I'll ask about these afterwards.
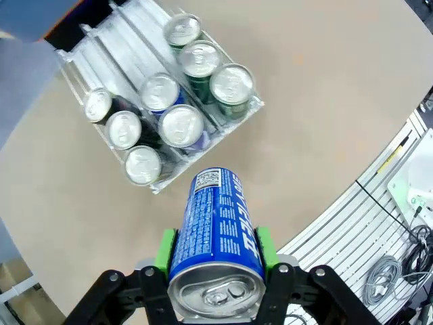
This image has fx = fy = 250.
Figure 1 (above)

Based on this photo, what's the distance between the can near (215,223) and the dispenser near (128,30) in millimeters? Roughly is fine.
Approximately 470 mm.

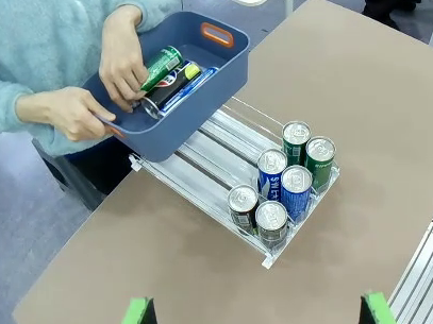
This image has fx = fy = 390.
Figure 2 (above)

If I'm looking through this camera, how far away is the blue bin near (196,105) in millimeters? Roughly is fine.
Approximately 651 mm.

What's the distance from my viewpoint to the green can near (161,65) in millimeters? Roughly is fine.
Approximately 693 mm.

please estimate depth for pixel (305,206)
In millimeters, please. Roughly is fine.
Approximately 668 mm.

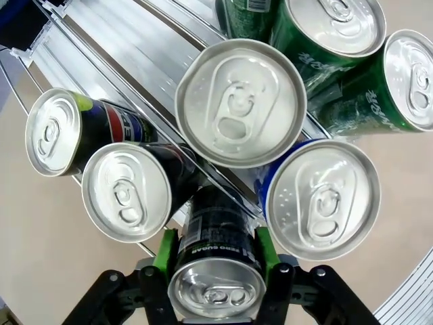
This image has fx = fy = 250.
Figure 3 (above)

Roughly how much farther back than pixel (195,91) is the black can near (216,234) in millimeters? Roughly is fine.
Approximately 28 mm.

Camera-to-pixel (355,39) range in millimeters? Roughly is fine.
Approximately 86 mm.

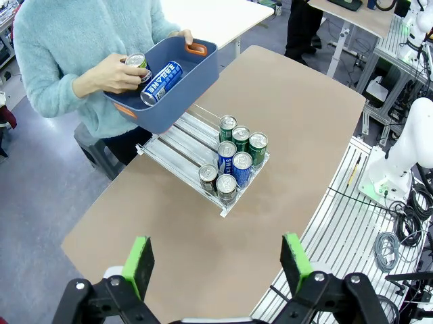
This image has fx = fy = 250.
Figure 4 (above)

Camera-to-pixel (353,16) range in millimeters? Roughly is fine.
Approximately 1249 mm.

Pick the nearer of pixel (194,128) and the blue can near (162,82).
The blue can near (162,82).

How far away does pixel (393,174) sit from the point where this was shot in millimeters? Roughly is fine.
Approximately 735 mm.

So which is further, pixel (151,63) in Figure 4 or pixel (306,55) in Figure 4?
Pixel (306,55) in Figure 4.

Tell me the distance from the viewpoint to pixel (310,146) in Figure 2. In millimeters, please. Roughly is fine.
Approximately 646 mm.

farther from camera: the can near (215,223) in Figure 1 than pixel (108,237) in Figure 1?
No.

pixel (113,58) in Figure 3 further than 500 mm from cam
No.

